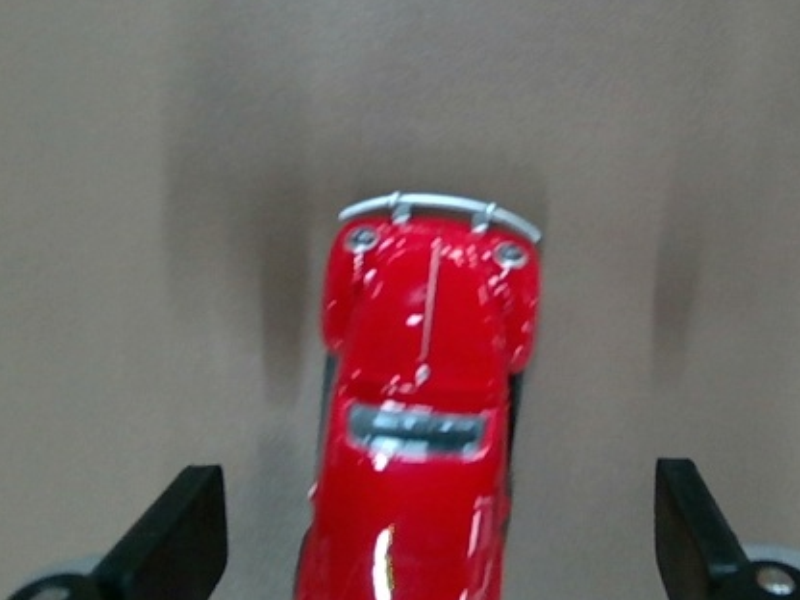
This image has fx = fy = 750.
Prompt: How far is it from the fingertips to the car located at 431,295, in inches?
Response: The fingertips are 1.9 in from the car located at 431,295.

